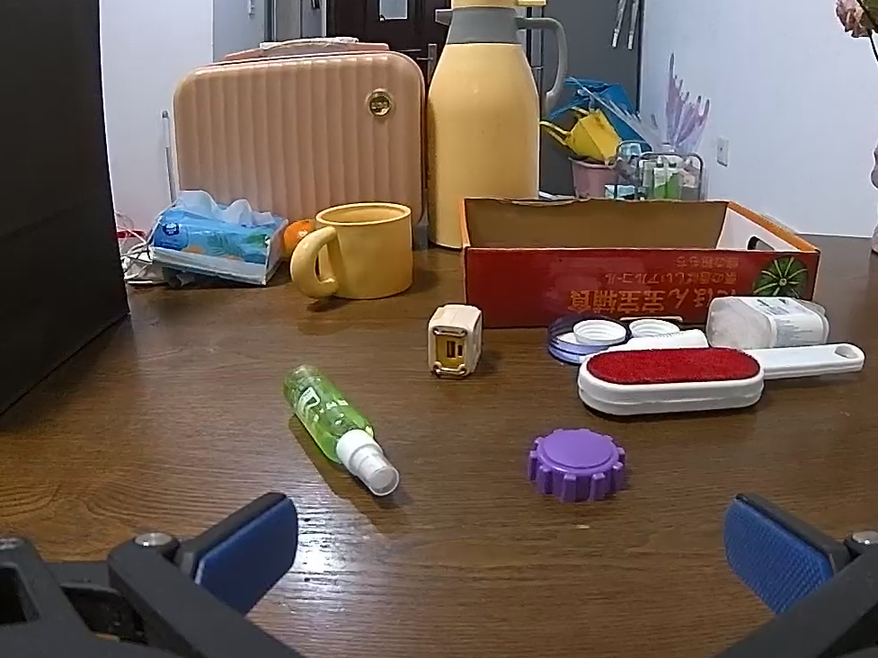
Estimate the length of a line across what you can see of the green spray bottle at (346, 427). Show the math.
Real span ≈ 3.2 cm
Edge pixels: (321, 451), (361, 414)
Apparent span = √((361 − 321)² + (451 − 414)²) = 54 px
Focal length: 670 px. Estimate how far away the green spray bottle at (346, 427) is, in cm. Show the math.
Distance = focal length × real span ÷ apparent span = 670 × 3.2 ÷ 54 = 39.7 cm
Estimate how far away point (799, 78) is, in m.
1.564
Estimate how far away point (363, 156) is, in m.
0.748
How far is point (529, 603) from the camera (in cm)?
28.2
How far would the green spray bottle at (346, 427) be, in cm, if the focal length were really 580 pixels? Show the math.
Distance = focal length × real span ÷ apparent span = 580 × 3.2 ÷ 54 = 34.4 cm
